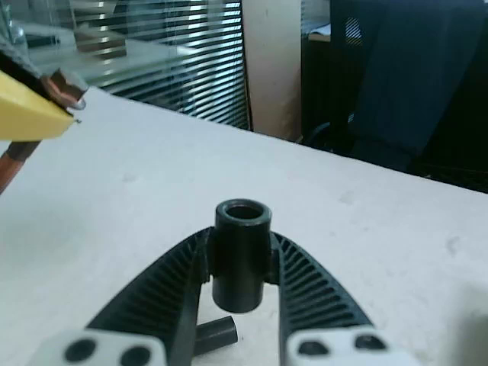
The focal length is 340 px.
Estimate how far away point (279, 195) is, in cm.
39.3
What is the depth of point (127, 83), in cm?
84.6
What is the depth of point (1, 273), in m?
0.285
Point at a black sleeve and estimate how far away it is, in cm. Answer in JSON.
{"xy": [243, 263], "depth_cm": 11.8}
